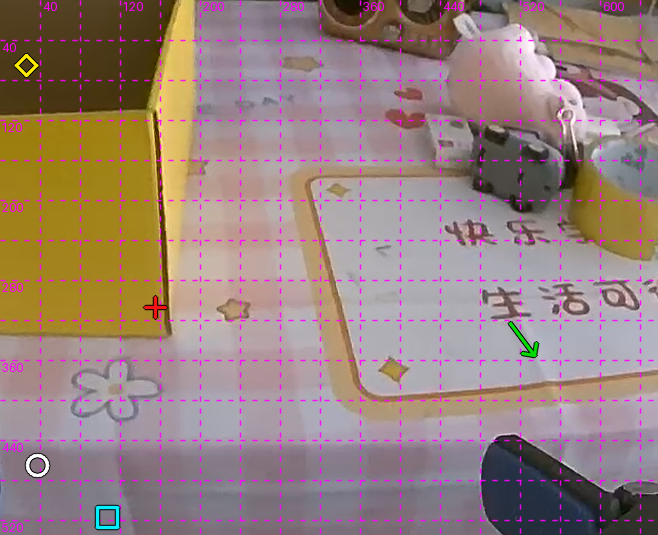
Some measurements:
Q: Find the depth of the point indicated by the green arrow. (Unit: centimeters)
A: 35.8 cm.
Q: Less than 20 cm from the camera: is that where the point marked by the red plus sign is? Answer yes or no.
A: No.
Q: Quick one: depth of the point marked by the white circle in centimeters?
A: 29.1 cm.
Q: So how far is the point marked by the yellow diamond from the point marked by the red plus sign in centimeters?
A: 24.1 cm.
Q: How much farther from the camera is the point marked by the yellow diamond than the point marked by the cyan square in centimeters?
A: 15.0 cm.
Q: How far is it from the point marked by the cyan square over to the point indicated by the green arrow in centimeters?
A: 21.8 cm.
